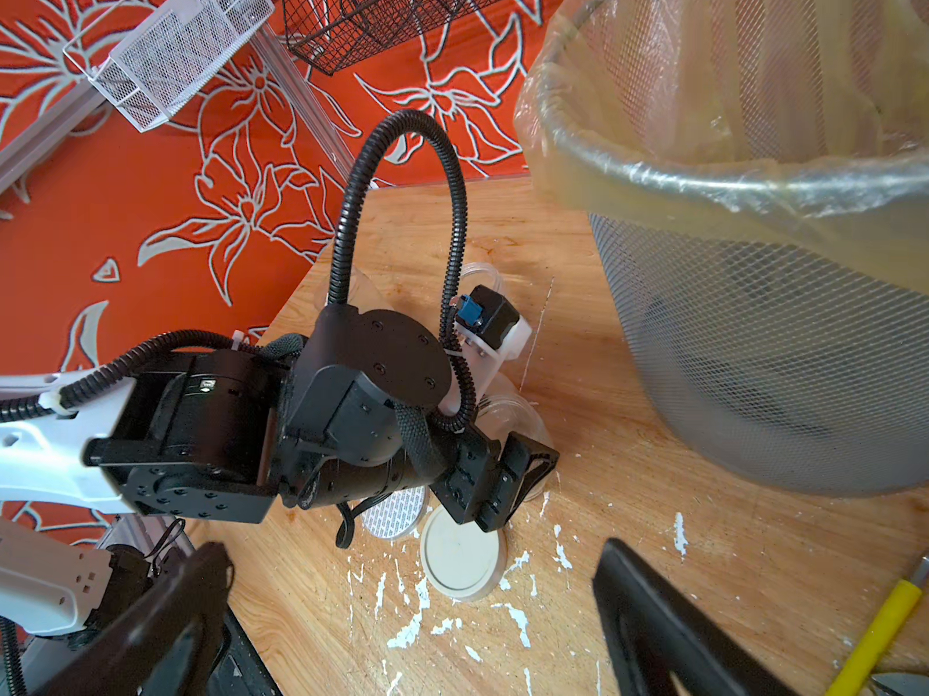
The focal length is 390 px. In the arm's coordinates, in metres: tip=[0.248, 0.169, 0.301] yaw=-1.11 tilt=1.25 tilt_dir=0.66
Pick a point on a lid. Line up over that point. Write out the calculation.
Lid: at (461, 552)
Spot straight below the gripper: (611, 667)
Error right in the image ≈ -0.108 m
Error up in the image ≈ 0.083 m
Image right, in the arm's axes = (cos(yaw), sin(yaw)) = (cos(-1.11), sin(-1.11)) = (0.445, -0.896)
Image up, in the arm's axes = (-sin(yaw), cos(yaw)) = (0.896, 0.445)
Move = error right * image right + error up * image up = -0.108 * (0.445, -0.896) + 0.083 * (0.896, 0.445) = (0.026, 0.134) m
Goal = tip + move = (0.248, 0.169) + (0.026, 0.134) = (0.274, 0.303) m
Length of the move = sqrt(0.026^2 + 0.134^2) = 0.136 m
Already lined up (within 0.02 m)? 0.136 >= 0.02, so no
